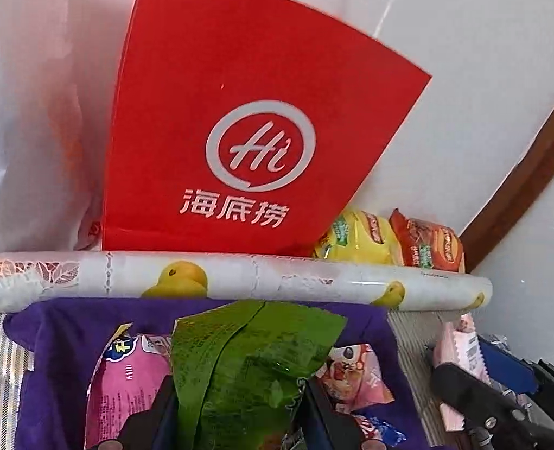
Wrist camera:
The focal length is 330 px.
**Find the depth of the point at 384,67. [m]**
It's about 0.228 m away.

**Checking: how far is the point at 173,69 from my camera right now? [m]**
About 0.190 m from the camera.

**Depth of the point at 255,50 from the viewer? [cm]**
Looks like 19.7 cm.

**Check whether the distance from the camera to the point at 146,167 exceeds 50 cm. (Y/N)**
N

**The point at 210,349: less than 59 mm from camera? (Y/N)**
N

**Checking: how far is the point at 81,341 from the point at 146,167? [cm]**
I'd say 14.4 cm.

